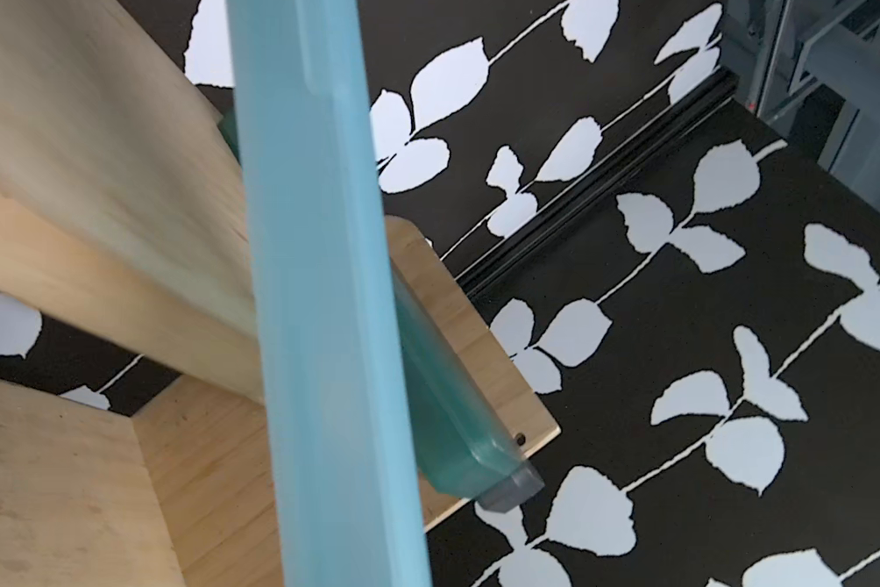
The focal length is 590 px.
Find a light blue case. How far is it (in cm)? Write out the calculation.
Location: (345, 475)
Endpoints: (258, 328), (394, 314)
Size in the image = √((394 - 258)² + (328 - 314)²) = 137 px
True size ≈ 1.9 cm
Depth = focal length · true size / size in the image = 590 · 1.9 / 137 = 8.2 cm
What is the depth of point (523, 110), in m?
0.661
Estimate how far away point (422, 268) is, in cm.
41.2
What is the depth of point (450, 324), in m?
0.389
